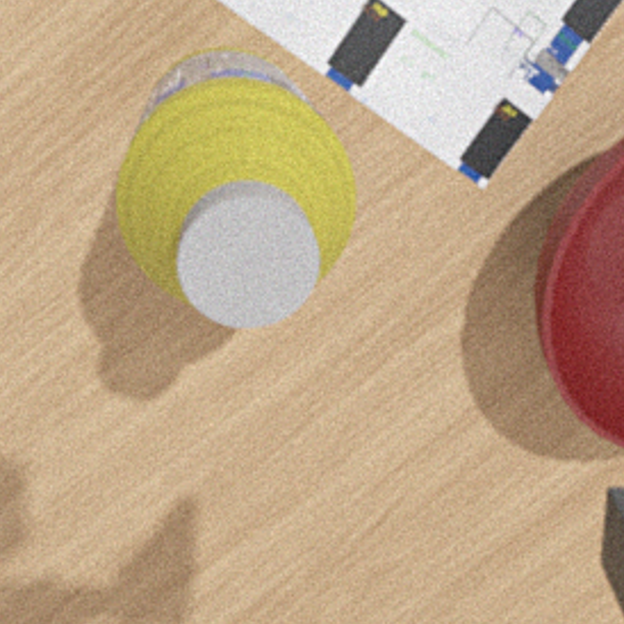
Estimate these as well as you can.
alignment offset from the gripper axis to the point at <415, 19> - Right: 2.8 centimeters / up: 6.5 centimeters.
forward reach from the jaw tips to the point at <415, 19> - 23.1 centimeters.
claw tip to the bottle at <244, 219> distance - 8.1 centimeters.
